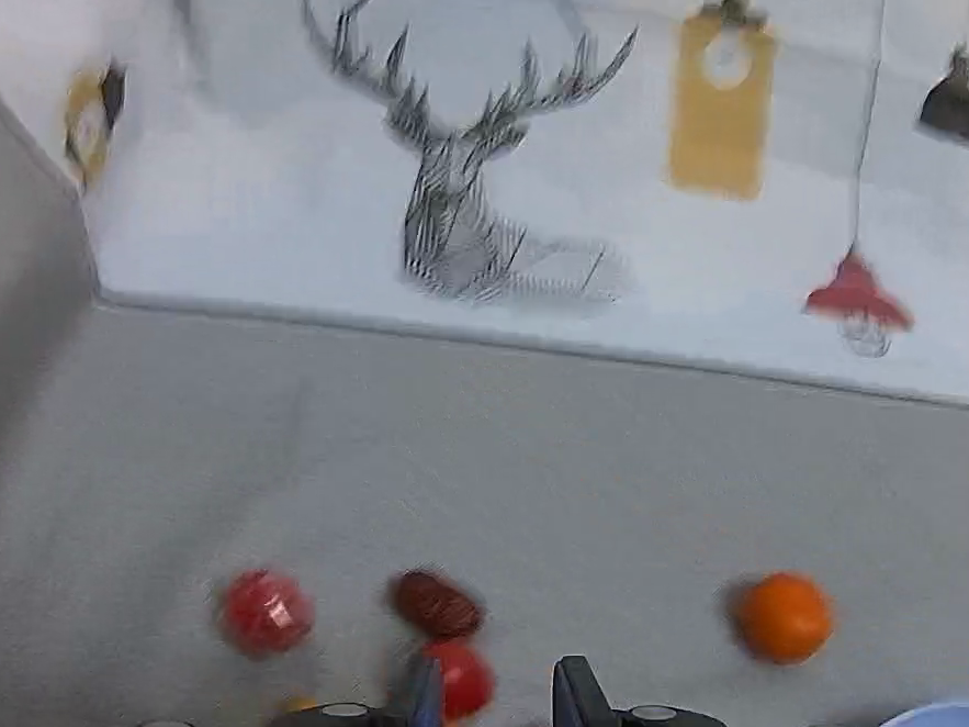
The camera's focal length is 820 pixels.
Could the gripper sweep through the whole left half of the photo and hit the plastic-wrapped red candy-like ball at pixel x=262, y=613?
yes
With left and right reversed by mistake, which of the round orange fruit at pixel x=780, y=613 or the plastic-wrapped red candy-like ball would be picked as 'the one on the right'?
the plastic-wrapped red candy-like ball
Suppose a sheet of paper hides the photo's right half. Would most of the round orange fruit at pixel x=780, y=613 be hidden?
yes
